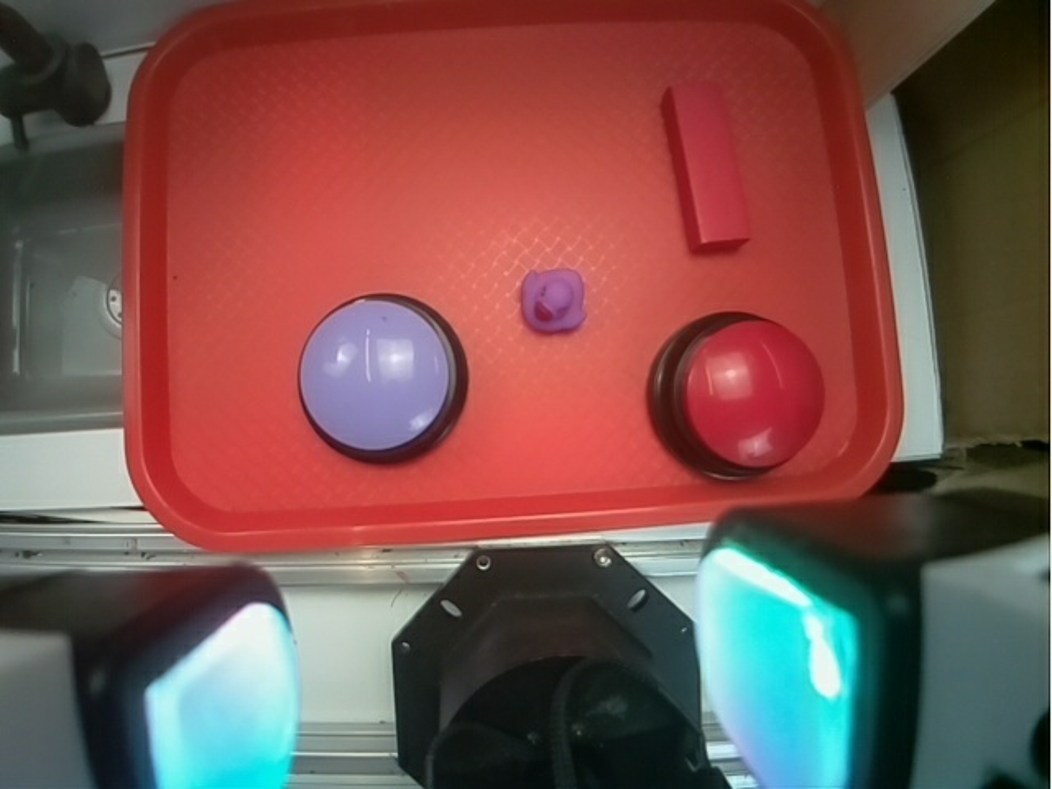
Ignore everything else; how wide is the block located at (705,168)? Tell me briefly. -> The real width of the block located at (705,168) is roughly 1.3 inches.
